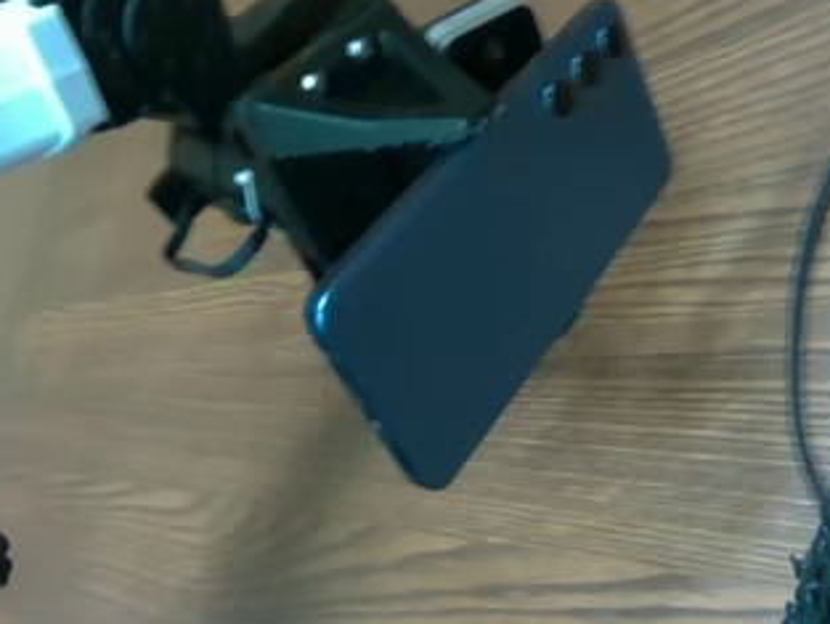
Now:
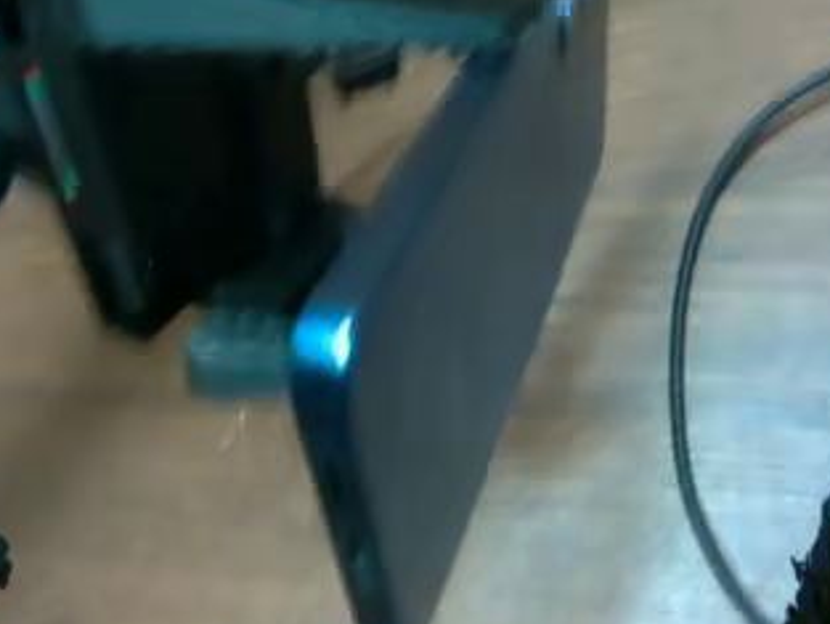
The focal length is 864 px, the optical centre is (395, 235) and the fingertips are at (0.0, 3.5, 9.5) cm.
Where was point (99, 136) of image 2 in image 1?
[293, 204]
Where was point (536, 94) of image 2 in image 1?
[538, 148]
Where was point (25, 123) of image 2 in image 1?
[266, 189]
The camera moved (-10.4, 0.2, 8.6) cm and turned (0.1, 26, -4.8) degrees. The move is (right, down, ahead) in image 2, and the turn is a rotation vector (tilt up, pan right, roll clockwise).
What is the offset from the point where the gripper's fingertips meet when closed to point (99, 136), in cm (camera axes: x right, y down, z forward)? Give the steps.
In image 1: (293, 204)
Lens distortion: small
Corrected for the turn = (293, 204) rotated by (-0.1, -26, 4.8) degrees = (-156, 171)
Parallax in x = -156 - 99 = -255 px
Pixels from centre = -156 - 395 = -551 px
Depth = (focal length * move right - pixels from centre * move ahead) / parallax = (864 * (-10.4) - (-551) * 8.6) / (-255) = (-8985.6 - (-4738.6)) / (-255) = -4247 / (-255) = 16.7 cm
Right of the camera = (x - centre x) * depth / focal length = (99 - 395) * 16.7 / 864 = -5.7 cm
Down from the camera = (y - centre y) * depth / focal length = (136 - 235) * 16.7 / 864 = -1.9 cm
From the fingertips = (right, down, depth) - fingertips = (-5.7, -1.9, 16.7) - (0.0, 3.5, 9.5) = (-5.7, -5.4, 7.2) cm
Is that point where the fingertips would close? no
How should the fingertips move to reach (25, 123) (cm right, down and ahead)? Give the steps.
In image 1: (266, 189)
Lens distortion: small
Corrected for the turn = (266, 189) rotated by (-0.1, -26, 4.8) degrees = (-192, 150)
Parallax in x = -192 - 25 = -217 px
Pixels from centre = -192 - 395 = -587 px
Depth = (focal length * move right - pixels from centre * move ahead) / parallax = (864 * (-10.4) - (-587) * 8.6) / (-217) = (-8985.6 - (-5048.2)) / (-217) = -3937.4 / (-217) = 18.1 cm
Right of the camera = (x - centre x) * depth / focal length = (25 - 395) * 18.1 / 864 = -7.8 cm
Down from the camera = (y - centre y) * depth / focal length = (123 - 235) * 18.1 / 864 = -2.3 cm
From the fingertips = (right, down, depth) - fingertips = (-7.8, -2.3, 18.1) - (0.0, 3.5, 9.5) = (-7.8, -5.8, 8.6) cm
Is that point where the fingertips would close? no
